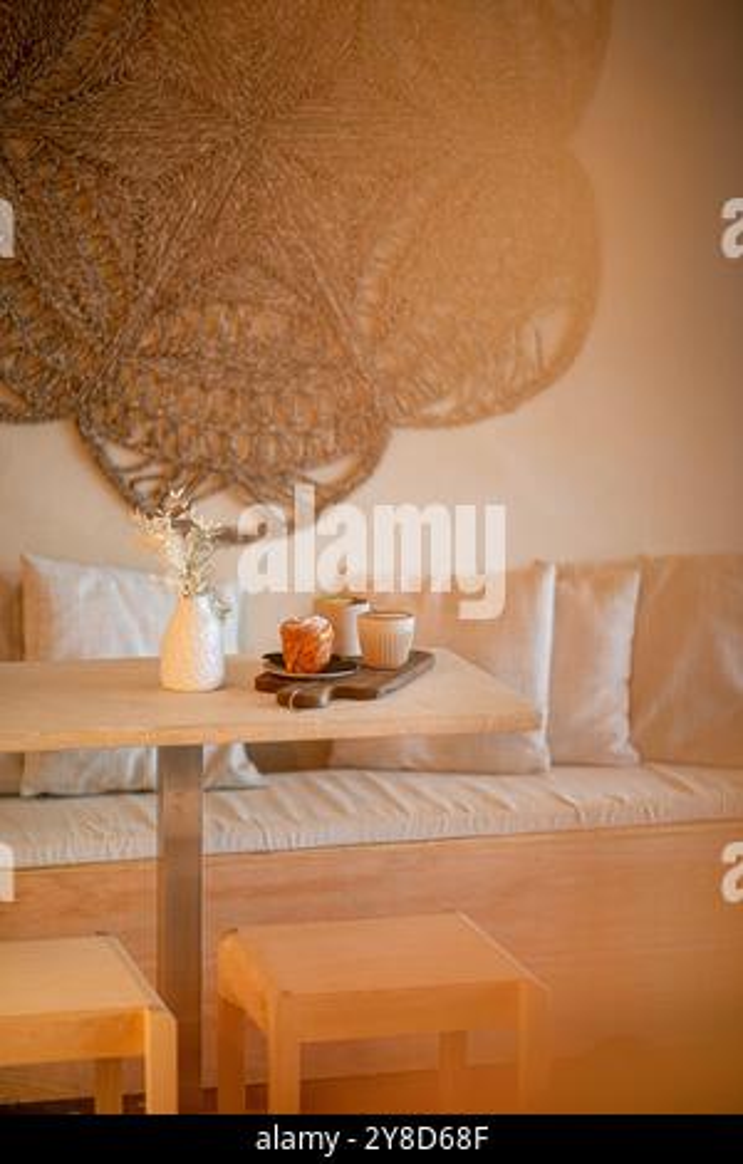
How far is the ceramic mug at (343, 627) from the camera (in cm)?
332.8
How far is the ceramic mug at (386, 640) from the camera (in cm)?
323.8
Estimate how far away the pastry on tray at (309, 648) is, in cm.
316.8
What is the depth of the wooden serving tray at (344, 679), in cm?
309.0
